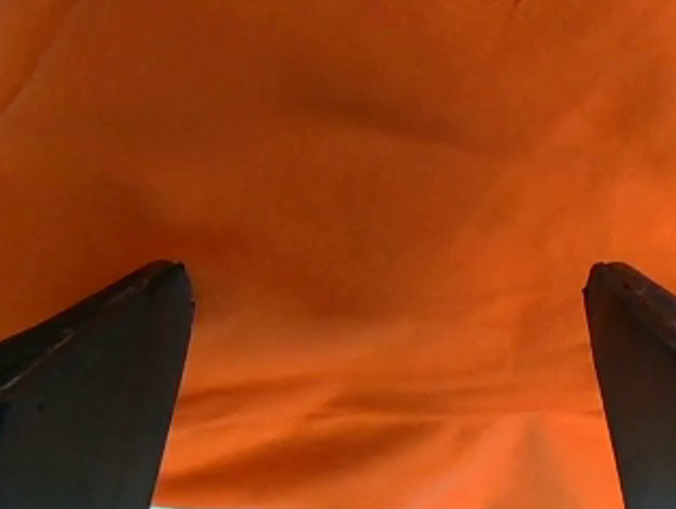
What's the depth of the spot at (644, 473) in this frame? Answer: Estimated at 12 cm.
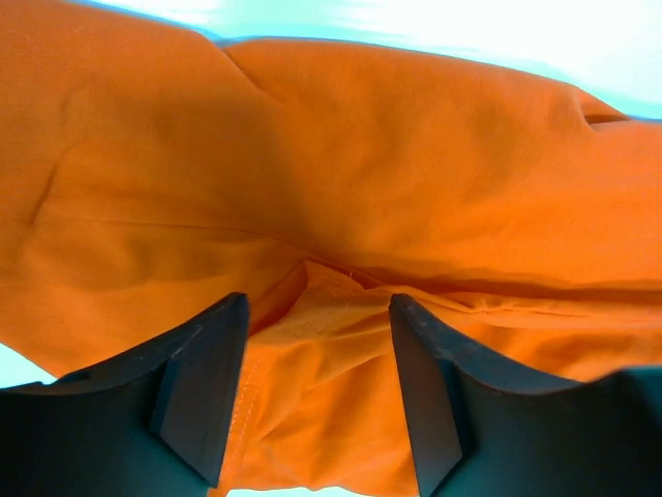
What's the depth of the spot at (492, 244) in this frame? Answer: Estimated at 18 cm.
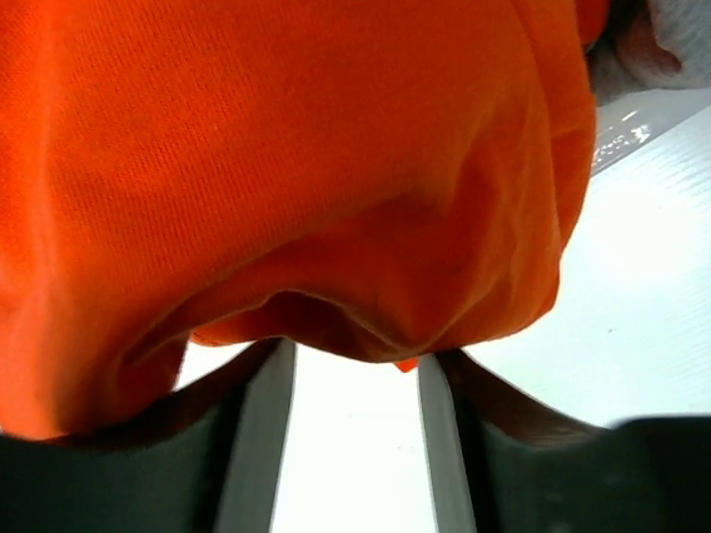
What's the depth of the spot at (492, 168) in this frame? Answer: Estimated at 9 cm.
